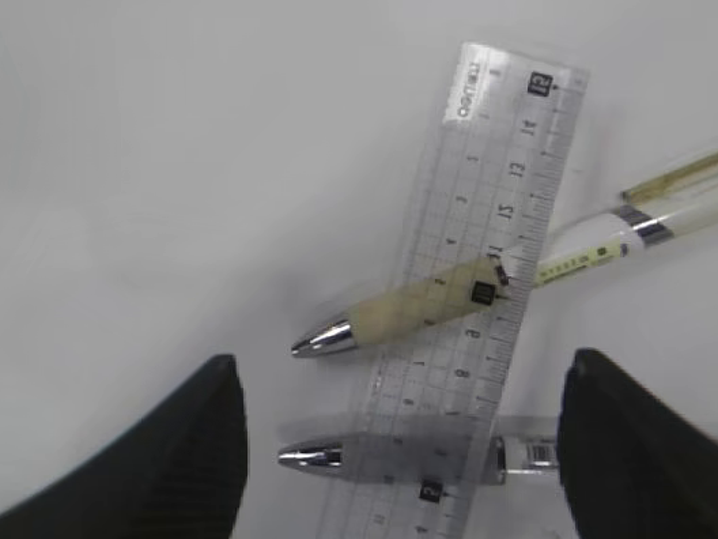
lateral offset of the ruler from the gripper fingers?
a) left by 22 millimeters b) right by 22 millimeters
b
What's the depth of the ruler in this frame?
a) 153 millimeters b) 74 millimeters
a
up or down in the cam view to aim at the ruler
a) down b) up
b
